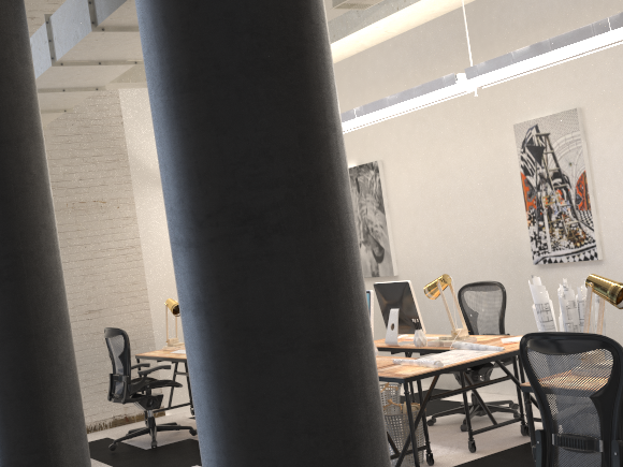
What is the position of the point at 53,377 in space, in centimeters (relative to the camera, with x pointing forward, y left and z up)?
(522, 139, -78)

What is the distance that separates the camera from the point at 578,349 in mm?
3718

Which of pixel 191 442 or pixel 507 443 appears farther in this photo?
pixel 191 442

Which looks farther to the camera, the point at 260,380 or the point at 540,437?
the point at 540,437

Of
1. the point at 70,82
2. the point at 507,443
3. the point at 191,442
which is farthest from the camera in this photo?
the point at 191,442

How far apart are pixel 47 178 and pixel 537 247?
4112mm

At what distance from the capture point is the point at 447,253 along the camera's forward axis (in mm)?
8906

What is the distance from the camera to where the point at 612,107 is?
6979 mm

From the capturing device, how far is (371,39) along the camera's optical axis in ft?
24.4

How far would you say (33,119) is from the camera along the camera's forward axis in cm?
535

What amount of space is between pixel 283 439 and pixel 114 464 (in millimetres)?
5942

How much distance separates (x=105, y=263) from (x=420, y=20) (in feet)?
15.2

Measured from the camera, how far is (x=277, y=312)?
2.47m

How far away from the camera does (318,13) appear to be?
2.63 meters

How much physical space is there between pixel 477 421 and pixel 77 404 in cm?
340

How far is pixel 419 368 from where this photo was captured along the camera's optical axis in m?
5.83

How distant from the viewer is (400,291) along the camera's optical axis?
7128mm

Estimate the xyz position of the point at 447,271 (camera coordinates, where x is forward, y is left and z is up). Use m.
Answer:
(8.94, -1.28, -0.36)

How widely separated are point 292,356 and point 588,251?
530 centimetres

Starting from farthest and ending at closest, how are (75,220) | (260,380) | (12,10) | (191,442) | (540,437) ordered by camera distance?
(75,220) → (191,442) → (12,10) → (540,437) → (260,380)

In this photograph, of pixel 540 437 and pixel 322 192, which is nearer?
pixel 322 192

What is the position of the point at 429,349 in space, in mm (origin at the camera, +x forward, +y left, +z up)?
(6765, -841, -829)

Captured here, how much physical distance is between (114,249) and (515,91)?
457 centimetres
